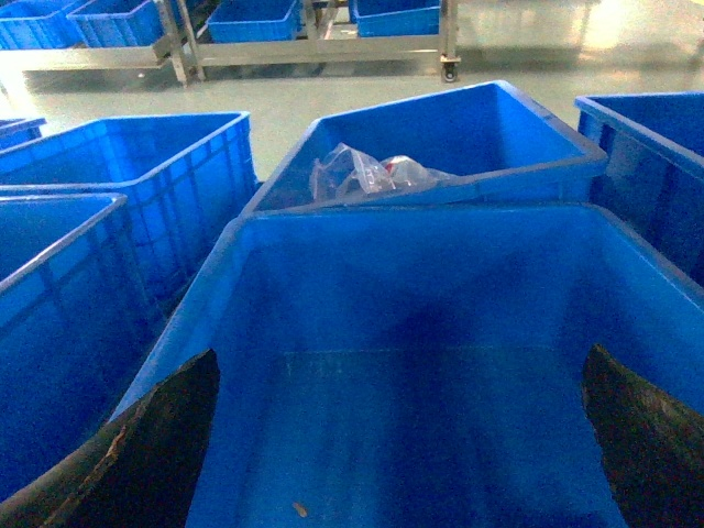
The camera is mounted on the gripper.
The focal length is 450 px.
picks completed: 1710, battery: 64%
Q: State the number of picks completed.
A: 1710 picks
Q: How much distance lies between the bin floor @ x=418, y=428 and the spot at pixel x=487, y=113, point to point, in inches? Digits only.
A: 23.7
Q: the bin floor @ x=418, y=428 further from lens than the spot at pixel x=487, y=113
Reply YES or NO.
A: NO
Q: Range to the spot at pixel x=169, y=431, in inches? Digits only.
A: 3.2
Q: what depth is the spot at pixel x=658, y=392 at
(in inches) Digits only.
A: 3.2
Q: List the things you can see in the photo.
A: blue bins, clear plastic packaging, dark gripper fingers, metal frame
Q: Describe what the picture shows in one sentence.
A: Two dark gripper fingers reach over a nearly empty blue bin, with other blue bins around it, one of which holds clear plastic packaging.
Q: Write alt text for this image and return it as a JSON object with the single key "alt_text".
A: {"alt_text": "Two dark gripper fingers over a blue plastic bin, with more blue bins and a metal frame behind it"}
